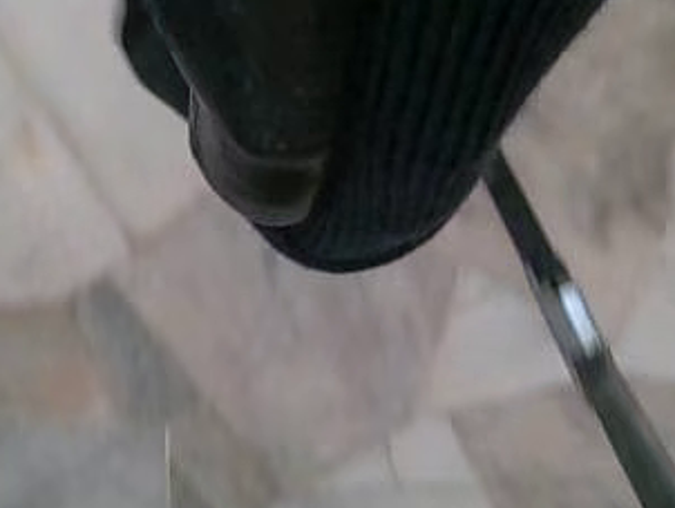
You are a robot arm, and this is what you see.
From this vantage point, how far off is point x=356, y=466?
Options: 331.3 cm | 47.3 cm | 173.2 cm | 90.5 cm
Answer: 90.5 cm
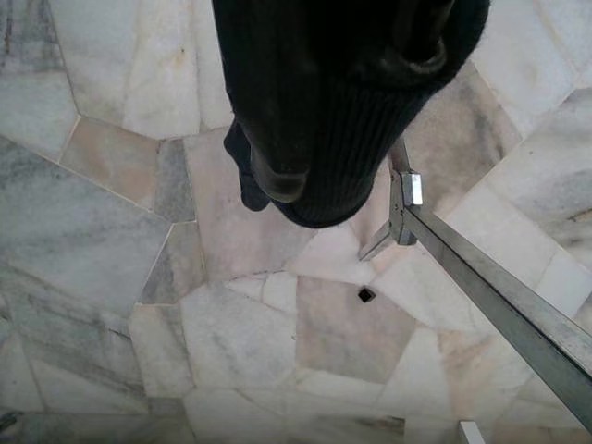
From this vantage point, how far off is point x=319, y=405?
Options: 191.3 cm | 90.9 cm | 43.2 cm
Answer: 90.9 cm
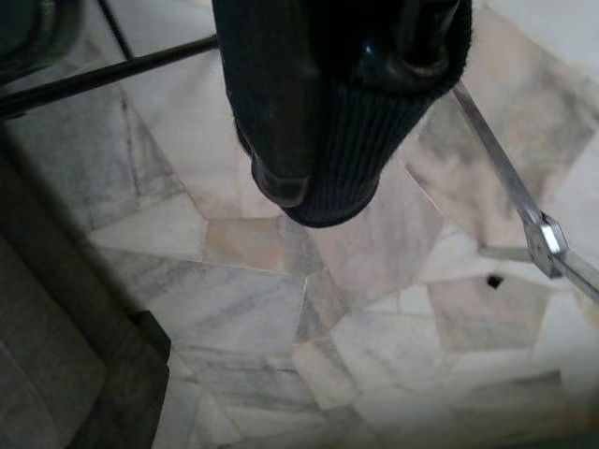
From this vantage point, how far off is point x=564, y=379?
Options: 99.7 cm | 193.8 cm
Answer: 99.7 cm
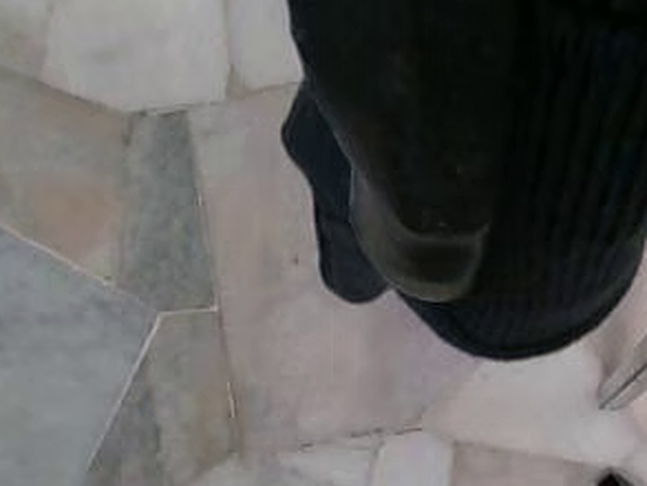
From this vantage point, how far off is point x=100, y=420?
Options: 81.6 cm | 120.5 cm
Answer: 81.6 cm
